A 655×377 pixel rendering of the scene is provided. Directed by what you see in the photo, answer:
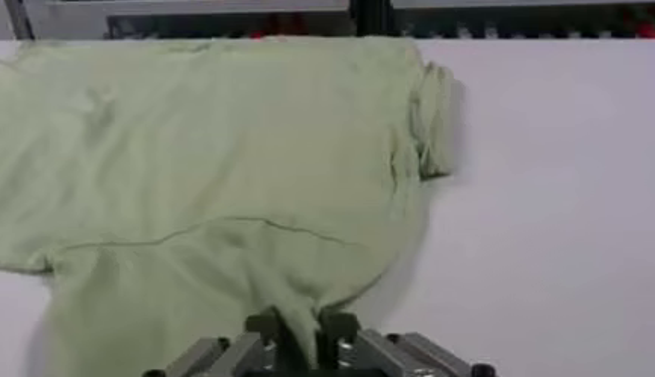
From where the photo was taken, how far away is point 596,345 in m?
0.283

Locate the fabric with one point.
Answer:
[194,176]

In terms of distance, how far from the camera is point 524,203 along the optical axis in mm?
387

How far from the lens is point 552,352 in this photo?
28.0cm

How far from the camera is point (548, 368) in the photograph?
0.271 m

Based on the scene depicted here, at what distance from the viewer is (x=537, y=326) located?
295mm

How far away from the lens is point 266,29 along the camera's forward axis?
4.558 ft

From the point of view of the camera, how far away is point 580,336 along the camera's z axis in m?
0.289
